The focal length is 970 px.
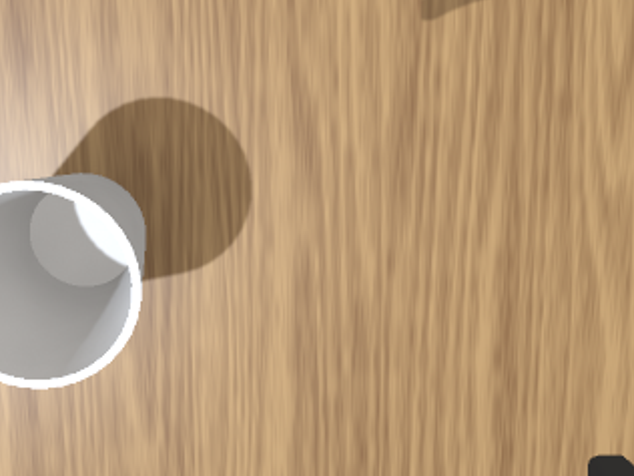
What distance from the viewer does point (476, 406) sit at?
1.355ft

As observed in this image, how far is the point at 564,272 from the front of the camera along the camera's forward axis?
0.401 metres

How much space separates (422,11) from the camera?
1.232 ft

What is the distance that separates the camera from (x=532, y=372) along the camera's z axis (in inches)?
16.14

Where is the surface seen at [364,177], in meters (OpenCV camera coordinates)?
(0.019, -0.024, 0.390)

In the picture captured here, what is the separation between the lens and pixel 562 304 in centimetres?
40.4

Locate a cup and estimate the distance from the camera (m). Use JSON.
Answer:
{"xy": [39, 278], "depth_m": 0.383}

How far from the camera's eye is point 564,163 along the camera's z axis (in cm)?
39.0

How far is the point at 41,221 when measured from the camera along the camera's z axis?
0.386 metres

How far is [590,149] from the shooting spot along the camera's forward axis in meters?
0.389
